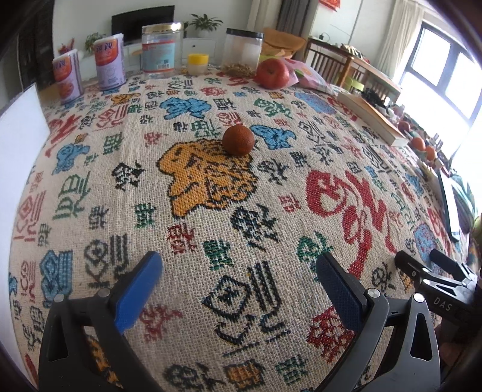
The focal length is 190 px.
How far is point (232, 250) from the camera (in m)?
0.12
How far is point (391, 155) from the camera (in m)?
0.28
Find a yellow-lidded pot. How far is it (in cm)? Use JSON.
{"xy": [198, 64], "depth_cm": 31.0}
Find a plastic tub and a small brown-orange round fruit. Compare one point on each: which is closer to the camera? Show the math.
Plastic tub: at (243, 50), depth ≈ 30.6 cm
Small brown-orange round fruit: at (238, 140), depth ≈ 16.8 cm
Depths: 16.8 < 30.6
Closer to the camera: small brown-orange round fruit
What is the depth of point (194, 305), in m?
0.10
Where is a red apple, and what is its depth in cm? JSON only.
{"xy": [273, 73], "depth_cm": 29.2}
